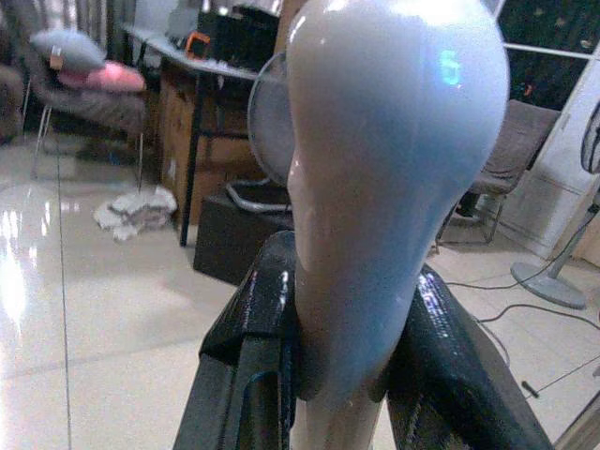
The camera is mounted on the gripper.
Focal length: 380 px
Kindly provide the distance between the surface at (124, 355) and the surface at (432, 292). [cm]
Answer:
About 104.4cm.
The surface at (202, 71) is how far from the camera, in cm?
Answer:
Looks like 112.7cm.
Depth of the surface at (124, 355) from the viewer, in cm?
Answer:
About 94.8cm from the camera.
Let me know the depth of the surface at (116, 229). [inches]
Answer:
That's 55.0in.
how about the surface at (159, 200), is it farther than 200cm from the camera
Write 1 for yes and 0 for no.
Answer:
0
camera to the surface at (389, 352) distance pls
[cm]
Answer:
I'd say 6.5cm.
